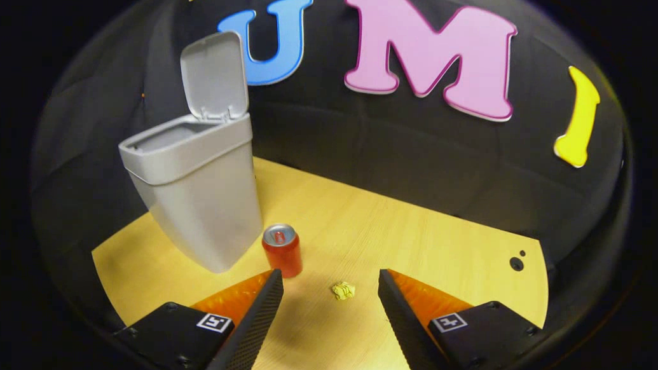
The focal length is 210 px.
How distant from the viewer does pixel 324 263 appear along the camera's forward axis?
0.378 metres

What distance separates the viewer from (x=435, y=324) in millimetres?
59

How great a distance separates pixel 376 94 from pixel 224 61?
295mm

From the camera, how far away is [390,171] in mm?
486

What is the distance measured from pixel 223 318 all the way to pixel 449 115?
45.1cm

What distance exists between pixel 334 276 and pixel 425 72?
1.546ft

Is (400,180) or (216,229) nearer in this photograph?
(216,229)

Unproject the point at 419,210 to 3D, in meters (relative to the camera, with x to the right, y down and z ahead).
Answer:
(0.242, 0.075, 0.504)

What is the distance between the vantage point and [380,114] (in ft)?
1.306

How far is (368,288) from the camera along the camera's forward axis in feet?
1.077

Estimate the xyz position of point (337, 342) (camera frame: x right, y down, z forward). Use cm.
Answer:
(1.4, 29.4, 24.0)

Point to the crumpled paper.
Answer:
(343, 290)

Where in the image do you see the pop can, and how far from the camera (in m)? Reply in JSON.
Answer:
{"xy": [282, 250], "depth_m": 0.291}

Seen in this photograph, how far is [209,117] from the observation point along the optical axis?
12.51 inches

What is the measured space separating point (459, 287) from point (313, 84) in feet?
1.949

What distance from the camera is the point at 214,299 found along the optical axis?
0.086m

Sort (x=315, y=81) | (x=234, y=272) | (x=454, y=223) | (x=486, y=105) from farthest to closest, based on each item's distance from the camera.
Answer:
(x=454, y=223) → (x=315, y=81) → (x=234, y=272) → (x=486, y=105)

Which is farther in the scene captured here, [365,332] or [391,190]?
[391,190]

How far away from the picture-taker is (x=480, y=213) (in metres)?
0.428

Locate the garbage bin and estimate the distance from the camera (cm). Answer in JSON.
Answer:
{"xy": [199, 196], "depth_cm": 24.6}
